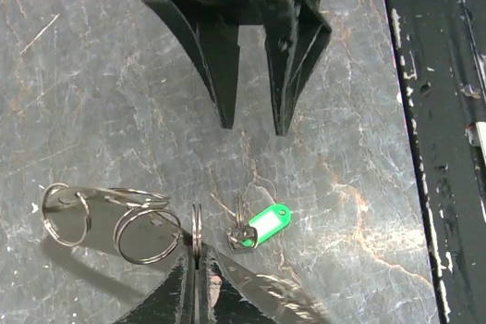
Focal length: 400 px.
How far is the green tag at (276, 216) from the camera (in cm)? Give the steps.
Physical span ≈ 3.1 cm
Edges: (257, 230), (287, 209)
Span in the image = √((287 − 257)² + (230 − 209)²) = 37 px
Distance from the camera = focal length × physical span ÷ span in the image = 400 × 3.1 ÷ 37 = 33.5 cm
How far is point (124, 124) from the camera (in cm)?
40.6
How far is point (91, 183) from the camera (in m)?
0.389
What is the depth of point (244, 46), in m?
0.408
